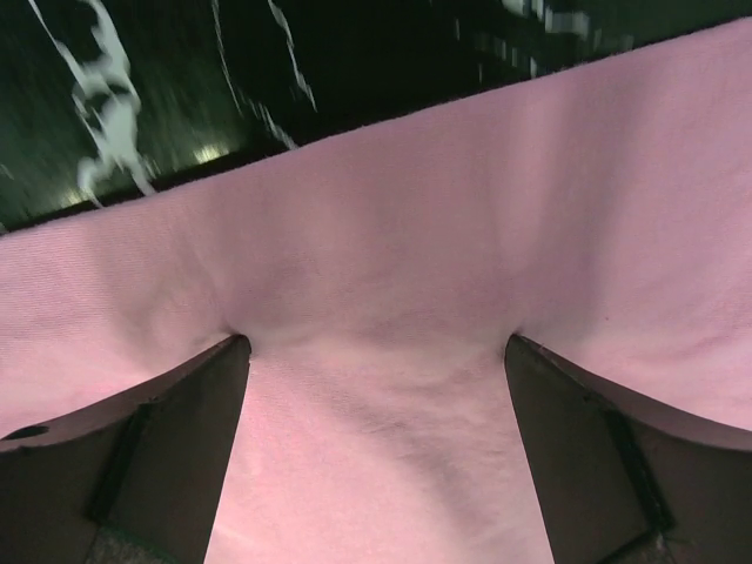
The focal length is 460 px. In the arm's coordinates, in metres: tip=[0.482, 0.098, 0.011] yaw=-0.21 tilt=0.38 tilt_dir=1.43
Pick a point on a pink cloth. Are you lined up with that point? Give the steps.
Pink cloth: pixel (570, 208)
Spot straight below the gripper: (375, 347)
Gap right in the picture: about 0.053 m
Gap up in the picture: about 0.047 m
Picture right, in the arm's axes = (cos(yaw), sin(yaw)) = (cos(-0.21), sin(-0.21)) = (0.978, -0.208)
Picture up, in the arm's axes = (-sin(yaw), cos(yaw)) = (0.208, 0.978)
Move = gap right * picture right + gap up * picture up = 0.053 * (0.978, -0.208) + 0.047 * (0.208, 0.978) = (0.062, 0.035) m
New position = tip + move = (0.482, 0.098) + (0.062, 0.035) = (0.544, 0.133) m
Length of the move = sqrt(0.062^2 + 0.035^2) = 0.071 m
Lined up (within 0.02 m)? 0.071 >= 0.02, so no
